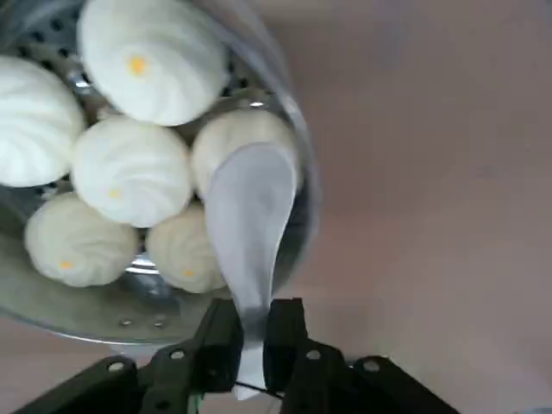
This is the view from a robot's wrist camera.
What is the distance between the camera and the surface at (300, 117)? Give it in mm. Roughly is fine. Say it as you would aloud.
One hundred sixty-three millimetres.
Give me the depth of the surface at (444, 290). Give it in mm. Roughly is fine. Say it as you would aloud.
Five hundred sixty-three millimetres.
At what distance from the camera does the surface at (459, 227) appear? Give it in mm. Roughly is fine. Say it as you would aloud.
Four hundred eighty-six millimetres.
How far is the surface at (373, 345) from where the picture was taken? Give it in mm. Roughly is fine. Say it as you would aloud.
Six hundred forty-one millimetres.
